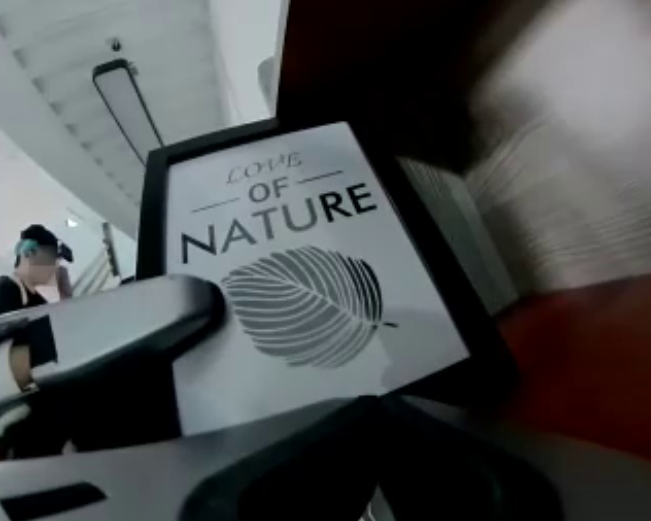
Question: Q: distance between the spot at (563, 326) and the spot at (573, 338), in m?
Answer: around 0.021 m

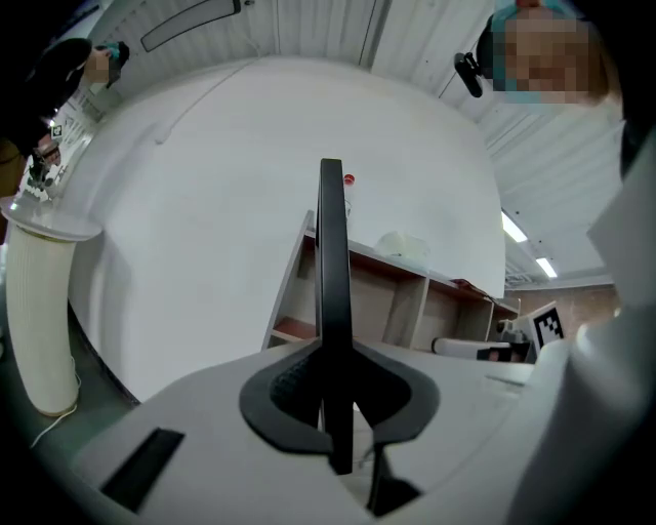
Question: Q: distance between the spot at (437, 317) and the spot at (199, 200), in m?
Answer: around 0.933 m

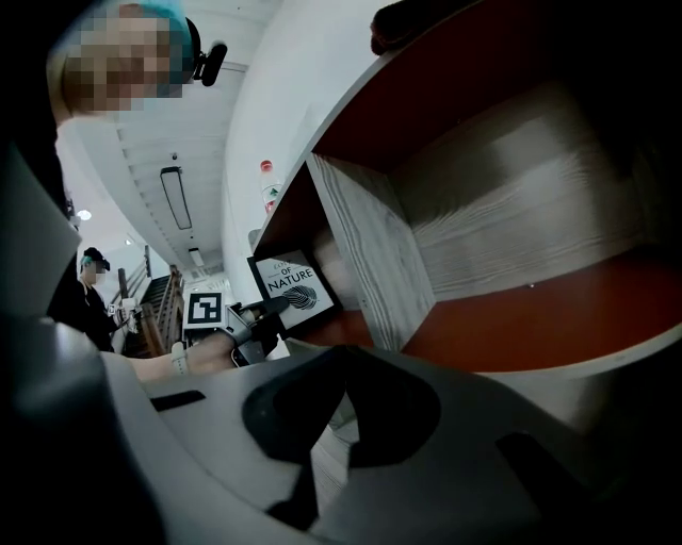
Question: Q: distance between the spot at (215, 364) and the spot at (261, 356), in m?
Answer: around 0.073 m

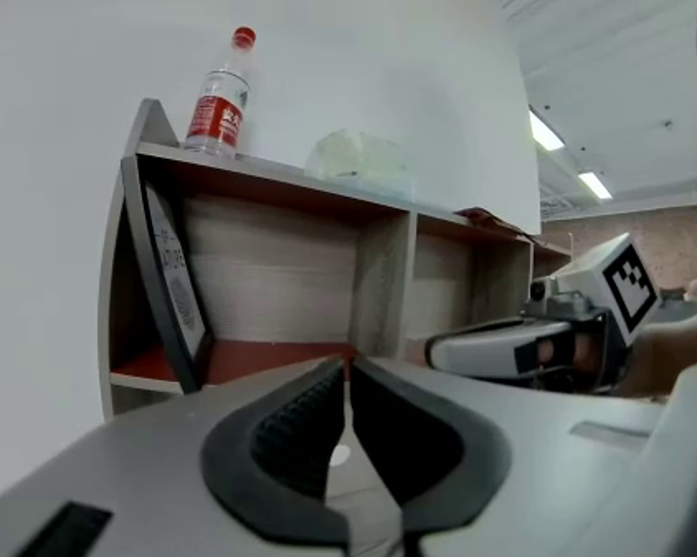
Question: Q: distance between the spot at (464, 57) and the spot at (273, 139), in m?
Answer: around 0.641 m

